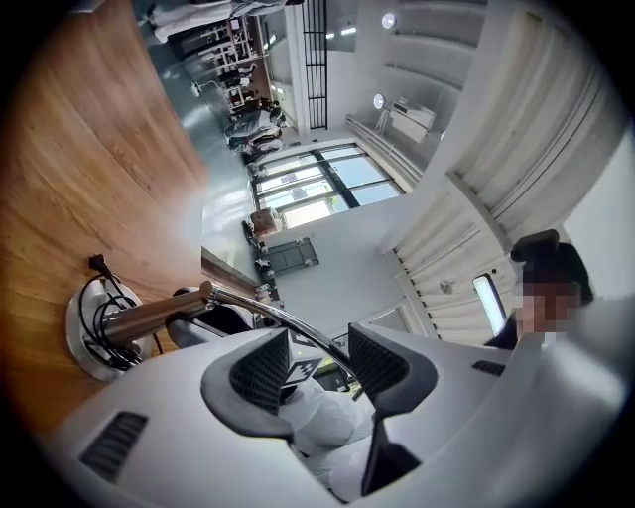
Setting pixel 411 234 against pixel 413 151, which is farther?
pixel 413 151

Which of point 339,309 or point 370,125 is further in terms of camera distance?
point 370,125

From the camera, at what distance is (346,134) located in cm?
531.6

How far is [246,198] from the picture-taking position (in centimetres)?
357.2

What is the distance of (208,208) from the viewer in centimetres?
155.0

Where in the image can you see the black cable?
[104, 298]

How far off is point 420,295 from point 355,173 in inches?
167.72

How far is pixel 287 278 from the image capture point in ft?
9.551

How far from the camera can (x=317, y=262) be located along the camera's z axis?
3.017m

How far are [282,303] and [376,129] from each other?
6894mm

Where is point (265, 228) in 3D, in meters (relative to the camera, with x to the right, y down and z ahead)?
(-1.217, -0.572, 3.367)

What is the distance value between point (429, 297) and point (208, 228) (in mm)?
3529

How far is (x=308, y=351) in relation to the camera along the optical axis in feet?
0.539

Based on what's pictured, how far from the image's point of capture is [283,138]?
5164mm

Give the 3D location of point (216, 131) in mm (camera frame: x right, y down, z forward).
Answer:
(-2081, -2520, 2235)

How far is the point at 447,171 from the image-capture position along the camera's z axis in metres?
1.161

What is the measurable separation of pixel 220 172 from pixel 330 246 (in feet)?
8.475

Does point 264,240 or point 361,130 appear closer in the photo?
point 264,240
